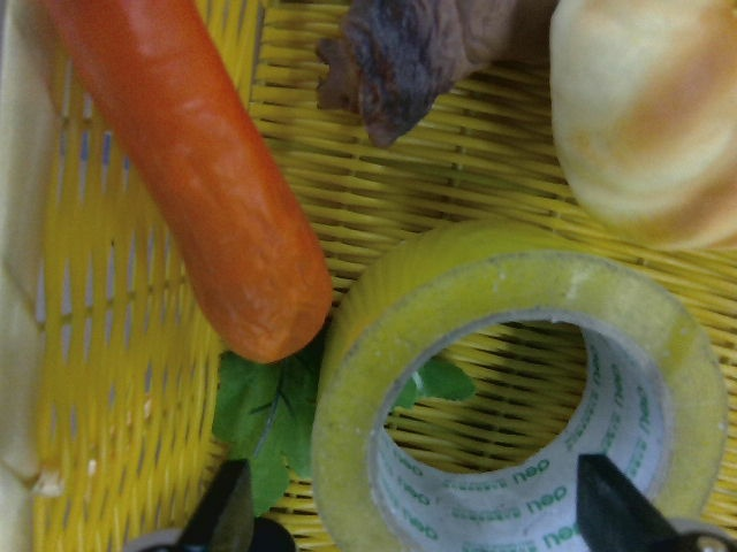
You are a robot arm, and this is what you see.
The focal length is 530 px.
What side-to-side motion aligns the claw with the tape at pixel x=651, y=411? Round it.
6 cm right.
